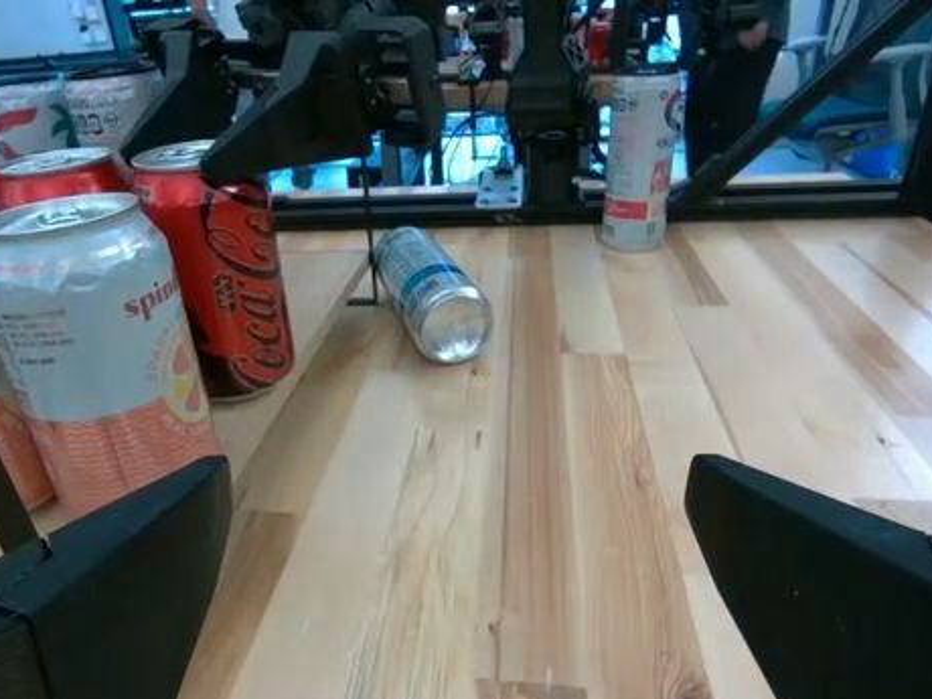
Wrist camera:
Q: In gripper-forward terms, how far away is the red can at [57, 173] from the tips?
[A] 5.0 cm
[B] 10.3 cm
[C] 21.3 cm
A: C
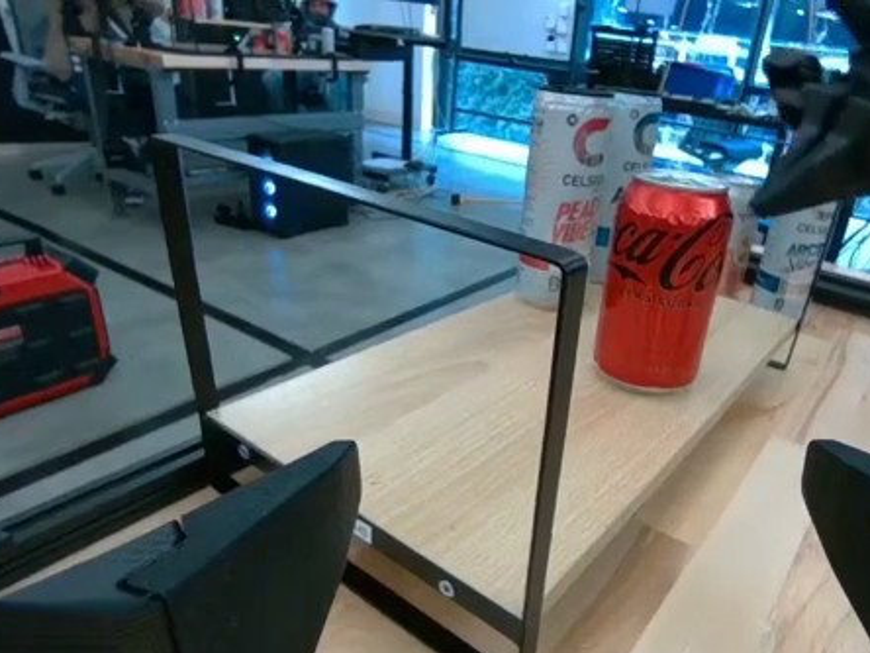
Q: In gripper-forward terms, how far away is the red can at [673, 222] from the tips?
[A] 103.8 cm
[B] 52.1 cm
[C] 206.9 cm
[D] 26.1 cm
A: D
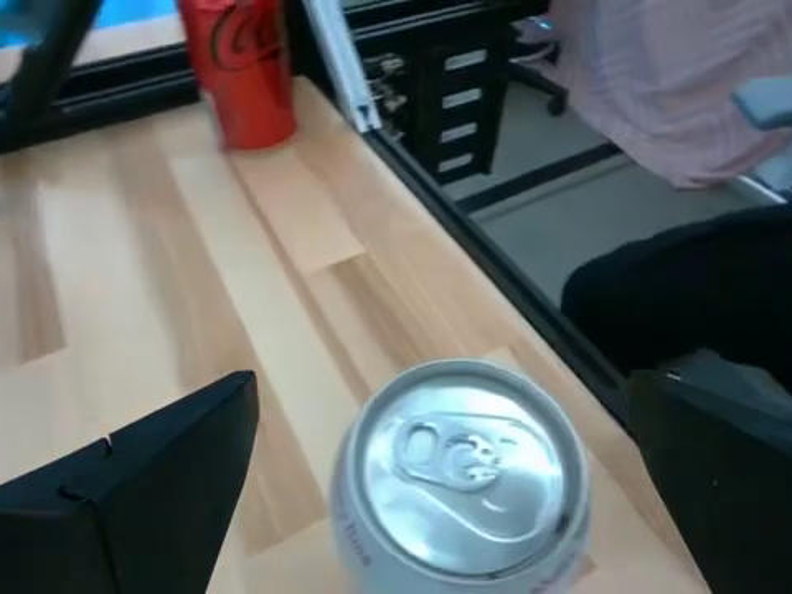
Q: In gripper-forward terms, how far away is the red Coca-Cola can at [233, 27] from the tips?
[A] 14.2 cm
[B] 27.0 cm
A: B
